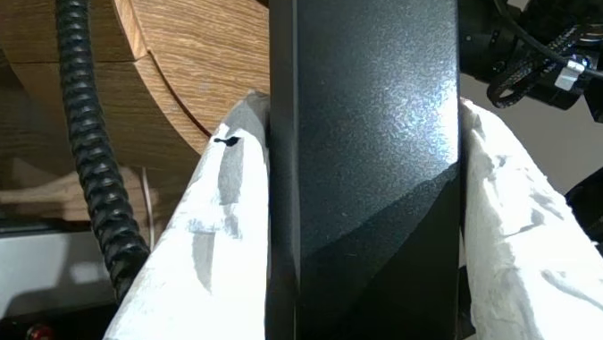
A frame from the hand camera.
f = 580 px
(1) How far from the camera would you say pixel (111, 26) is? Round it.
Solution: 34 cm.
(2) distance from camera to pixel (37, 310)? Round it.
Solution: 69 cm.
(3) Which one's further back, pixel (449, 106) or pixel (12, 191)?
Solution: Pixel (12, 191).
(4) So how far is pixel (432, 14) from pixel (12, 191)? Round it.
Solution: 96 cm.
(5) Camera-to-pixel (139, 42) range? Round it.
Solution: 36 cm.
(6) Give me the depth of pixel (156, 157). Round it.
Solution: 44 cm.
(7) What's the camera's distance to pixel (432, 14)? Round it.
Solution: 10 cm.
